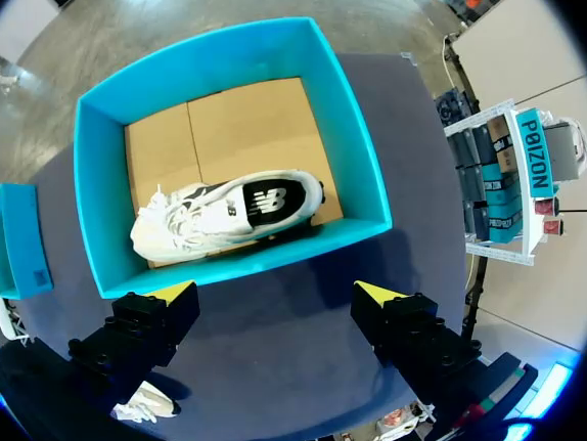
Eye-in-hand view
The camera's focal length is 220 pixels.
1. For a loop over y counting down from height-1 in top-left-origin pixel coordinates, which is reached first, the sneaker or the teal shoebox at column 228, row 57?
the sneaker
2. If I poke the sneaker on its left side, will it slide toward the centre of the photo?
yes
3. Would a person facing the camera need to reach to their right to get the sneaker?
yes
